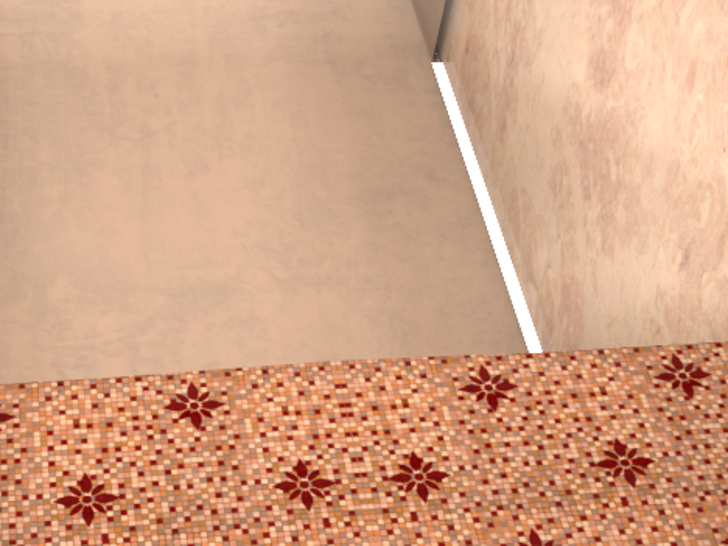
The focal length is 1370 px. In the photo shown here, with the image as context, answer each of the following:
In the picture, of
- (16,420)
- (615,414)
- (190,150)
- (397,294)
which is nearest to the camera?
(16,420)

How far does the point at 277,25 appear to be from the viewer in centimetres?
968

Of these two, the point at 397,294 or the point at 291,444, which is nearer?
the point at 291,444

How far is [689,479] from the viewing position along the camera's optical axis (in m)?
3.76

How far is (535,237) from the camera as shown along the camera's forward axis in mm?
8009

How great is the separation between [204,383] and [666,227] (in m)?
3.23

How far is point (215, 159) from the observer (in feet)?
28.5

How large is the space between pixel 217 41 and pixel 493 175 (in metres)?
2.22

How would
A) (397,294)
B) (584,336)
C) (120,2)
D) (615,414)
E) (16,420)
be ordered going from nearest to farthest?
(16,420), (615,414), (584,336), (397,294), (120,2)

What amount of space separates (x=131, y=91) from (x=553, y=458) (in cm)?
591

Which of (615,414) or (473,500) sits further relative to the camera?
(615,414)

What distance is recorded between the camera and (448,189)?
8.79 meters

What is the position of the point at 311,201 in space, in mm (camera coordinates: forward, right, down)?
(8552, -328, -442)

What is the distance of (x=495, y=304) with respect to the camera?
26.8ft

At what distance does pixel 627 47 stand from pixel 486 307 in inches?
77.8

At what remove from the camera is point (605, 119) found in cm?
699

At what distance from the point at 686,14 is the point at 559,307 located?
2.05 meters

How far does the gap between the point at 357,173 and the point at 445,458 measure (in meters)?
5.21

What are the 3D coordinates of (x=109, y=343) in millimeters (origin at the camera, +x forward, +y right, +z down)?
(7577, -1423, 391)

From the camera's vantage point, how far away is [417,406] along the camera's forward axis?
12.5ft

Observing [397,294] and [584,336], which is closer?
[584,336]

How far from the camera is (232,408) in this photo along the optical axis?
3.70 m

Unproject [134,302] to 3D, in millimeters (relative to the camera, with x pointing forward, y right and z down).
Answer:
(7798, -1317, 169)
